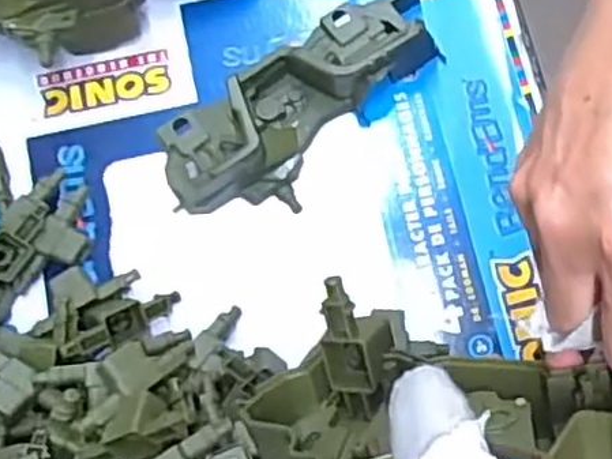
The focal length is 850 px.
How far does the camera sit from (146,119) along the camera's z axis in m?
0.526

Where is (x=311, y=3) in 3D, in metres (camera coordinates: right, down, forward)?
(0.004, -0.144, 0.541)

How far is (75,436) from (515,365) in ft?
0.762

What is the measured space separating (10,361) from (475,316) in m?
0.242

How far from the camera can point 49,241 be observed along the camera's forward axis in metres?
0.489

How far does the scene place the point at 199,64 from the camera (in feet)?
1.758

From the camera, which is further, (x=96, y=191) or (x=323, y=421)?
(x=96, y=191)

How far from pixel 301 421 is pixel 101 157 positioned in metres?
0.255

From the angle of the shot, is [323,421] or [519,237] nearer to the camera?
[323,421]

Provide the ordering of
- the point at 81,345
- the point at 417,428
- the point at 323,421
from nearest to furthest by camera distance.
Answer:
the point at 417,428, the point at 323,421, the point at 81,345

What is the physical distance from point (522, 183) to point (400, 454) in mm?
88

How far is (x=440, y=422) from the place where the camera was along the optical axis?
245mm

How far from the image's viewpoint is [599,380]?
272 mm

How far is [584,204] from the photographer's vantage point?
0.220 meters

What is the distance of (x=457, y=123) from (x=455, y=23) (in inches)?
2.61

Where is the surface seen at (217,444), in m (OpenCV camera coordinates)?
(-0.039, 0.098, 0.399)

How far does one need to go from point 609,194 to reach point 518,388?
100 millimetres

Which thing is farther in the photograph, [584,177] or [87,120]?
[87,120]

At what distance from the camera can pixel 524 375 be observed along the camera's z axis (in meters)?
0.290

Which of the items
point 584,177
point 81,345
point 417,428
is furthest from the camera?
point 81,345

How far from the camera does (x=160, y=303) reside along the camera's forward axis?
1.583ft

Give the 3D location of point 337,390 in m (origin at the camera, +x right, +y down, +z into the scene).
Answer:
(0.013, 0.062, 0.331)

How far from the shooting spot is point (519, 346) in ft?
1.518
